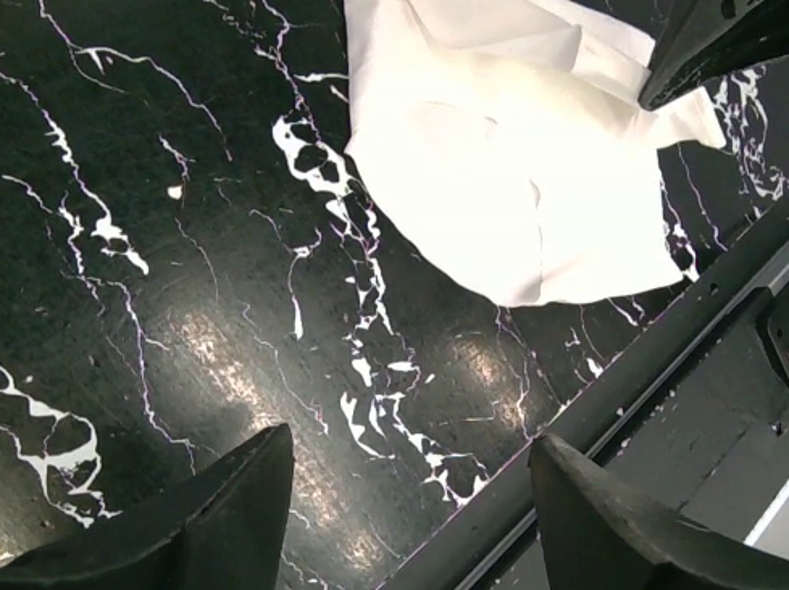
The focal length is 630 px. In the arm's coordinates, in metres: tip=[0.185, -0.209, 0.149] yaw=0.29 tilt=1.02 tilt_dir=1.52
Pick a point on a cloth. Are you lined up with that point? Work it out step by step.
Cloth: at (505, 145)
Spot straight below the gripper: (265, 425)
Gap right in the image ≈ 0.123 m
Gap up in the image ≈ 0.148 m
Image right, in the arm's axes = (cos(yaw), sin(yaw)) = (cos(0.29), sin(0.29)) = (0.958, 0.286)
Image up, in the arm's axes = (-sin(yaw), cos(yaw)) = (-0.286, 0.958)
Move = gap right × image right + gap up × image up = 0.123 × (0.958, 0.286) + 0.148 × (-0.286, 0.958) = (0.076, 0.177) m
New position = tip + move = (0.185, -0.209) + (0.076, 0.177) = (0.261, -0.032) m
Length of the move = √(0.076² + 0.177²) = 0.193 m
Lined up (within 0.02 m)? 0.193 ≥ 0.02, so no
